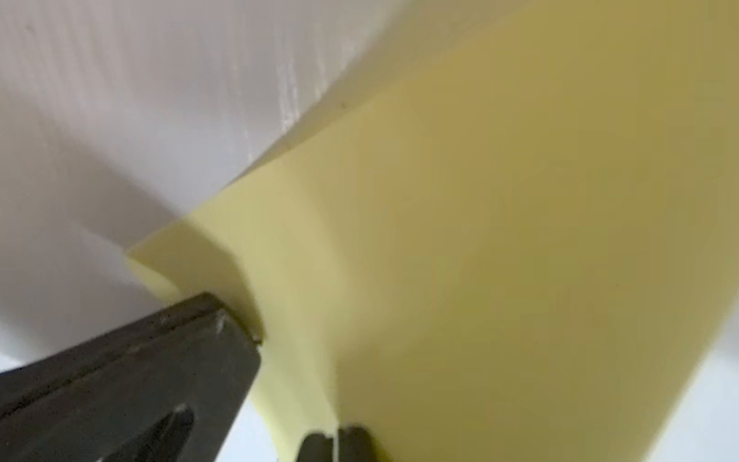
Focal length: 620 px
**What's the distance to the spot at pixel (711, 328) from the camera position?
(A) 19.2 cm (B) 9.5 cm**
(B)

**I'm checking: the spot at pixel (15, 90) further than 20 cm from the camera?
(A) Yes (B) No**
(B)

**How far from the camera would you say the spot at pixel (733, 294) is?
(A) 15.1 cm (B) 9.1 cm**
(B)

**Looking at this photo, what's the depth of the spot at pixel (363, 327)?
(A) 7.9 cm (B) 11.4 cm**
(B)

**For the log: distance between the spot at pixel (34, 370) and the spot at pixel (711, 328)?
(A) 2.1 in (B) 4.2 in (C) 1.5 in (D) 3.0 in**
(B)

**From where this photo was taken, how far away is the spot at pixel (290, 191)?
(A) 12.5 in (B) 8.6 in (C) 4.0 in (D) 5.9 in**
(C)

